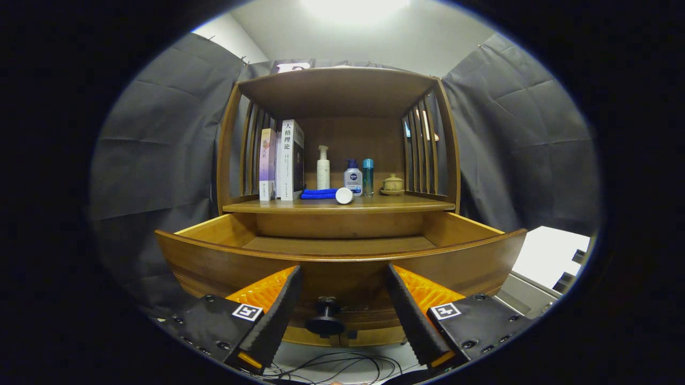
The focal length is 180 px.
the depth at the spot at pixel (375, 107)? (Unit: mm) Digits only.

541

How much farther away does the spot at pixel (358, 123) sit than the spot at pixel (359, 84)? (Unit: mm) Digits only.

264

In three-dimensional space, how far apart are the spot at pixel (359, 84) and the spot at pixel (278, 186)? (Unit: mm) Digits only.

411

